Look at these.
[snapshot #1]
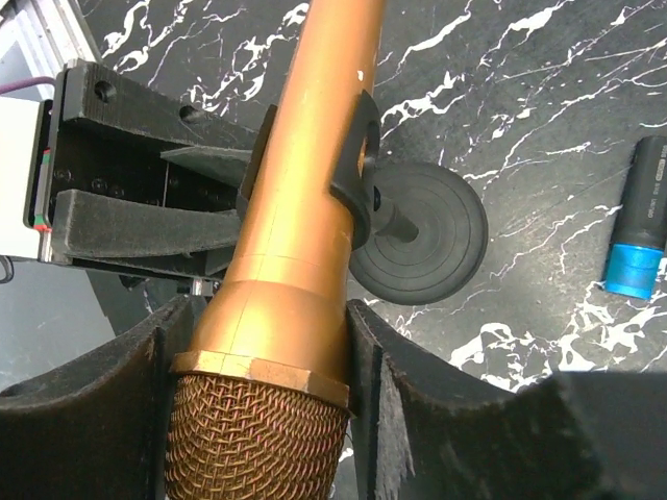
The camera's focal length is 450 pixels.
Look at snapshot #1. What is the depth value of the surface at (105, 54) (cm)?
48.1

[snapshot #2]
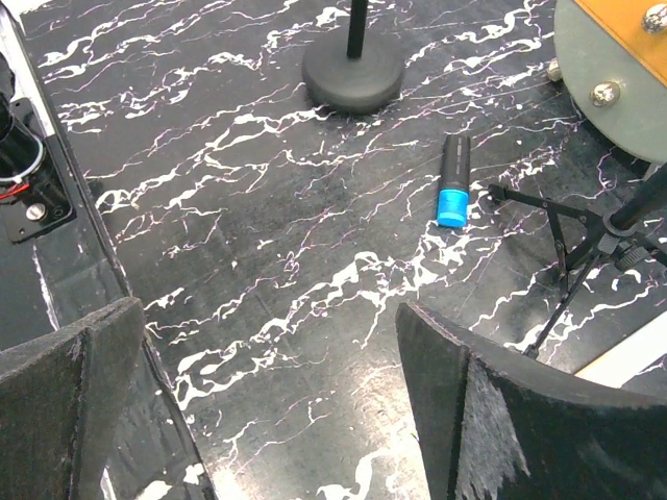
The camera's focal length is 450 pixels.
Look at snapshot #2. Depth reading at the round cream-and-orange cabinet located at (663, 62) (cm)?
38.1

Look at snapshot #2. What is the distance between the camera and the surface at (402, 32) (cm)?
55.9

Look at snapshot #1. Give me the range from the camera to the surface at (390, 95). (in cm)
37.8

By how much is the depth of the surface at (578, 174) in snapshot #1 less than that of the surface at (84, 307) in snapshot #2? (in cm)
6.7

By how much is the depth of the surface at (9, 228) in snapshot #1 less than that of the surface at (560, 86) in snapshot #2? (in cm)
36.8

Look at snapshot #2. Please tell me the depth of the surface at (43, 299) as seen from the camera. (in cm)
40.2

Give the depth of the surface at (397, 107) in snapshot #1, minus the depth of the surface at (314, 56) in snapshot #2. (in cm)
-12.2

